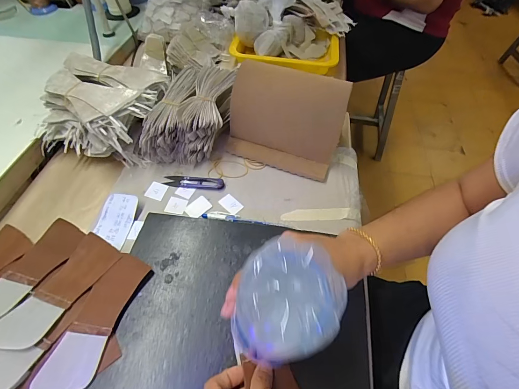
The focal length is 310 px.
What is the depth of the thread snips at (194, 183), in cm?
50.2
